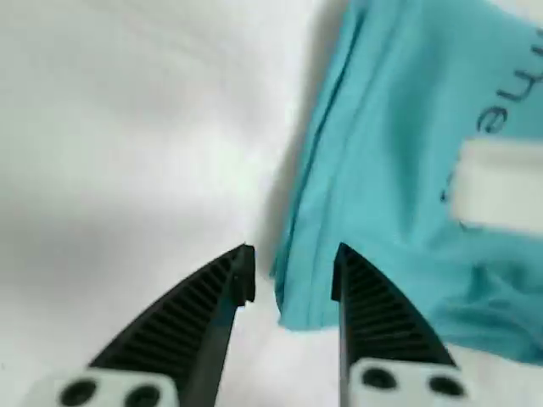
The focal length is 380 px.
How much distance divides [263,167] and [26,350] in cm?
15.9

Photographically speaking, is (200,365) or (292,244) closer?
(200,365)

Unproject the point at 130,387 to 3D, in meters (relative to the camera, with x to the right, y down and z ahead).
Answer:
(-0.027, 0.035, 0.073)

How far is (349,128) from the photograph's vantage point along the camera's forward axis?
0.519ft

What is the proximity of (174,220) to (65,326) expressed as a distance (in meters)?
0.083

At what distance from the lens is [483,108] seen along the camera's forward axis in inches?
6.13

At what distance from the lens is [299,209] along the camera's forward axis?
16.7 centimetres

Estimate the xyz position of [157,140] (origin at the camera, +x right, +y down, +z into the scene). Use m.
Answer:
(-0.048, -0.027, 0.163)

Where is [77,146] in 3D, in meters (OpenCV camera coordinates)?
(-0.082, -0.024, 0.164)

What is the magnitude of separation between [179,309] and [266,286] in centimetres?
9.4

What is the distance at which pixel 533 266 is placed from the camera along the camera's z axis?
0.181m

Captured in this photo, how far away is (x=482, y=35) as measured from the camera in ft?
0.475

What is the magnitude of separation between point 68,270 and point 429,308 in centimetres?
17.3

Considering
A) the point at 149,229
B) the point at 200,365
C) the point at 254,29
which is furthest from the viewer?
the point at 149,229

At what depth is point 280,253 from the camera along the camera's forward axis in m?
0.176

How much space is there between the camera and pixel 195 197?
17.2 centimetres

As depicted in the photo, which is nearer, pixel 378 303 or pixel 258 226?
pixel 378 303

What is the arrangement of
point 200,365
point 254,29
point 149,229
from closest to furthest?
point 200,365 → point 254,29 → point 149,229

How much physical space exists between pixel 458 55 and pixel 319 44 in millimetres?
53

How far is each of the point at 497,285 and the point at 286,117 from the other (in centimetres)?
12.7

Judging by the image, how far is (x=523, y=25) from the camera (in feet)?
0.475

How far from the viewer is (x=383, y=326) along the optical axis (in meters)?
0.089

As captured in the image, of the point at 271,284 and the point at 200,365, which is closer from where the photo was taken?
the point at 200,365
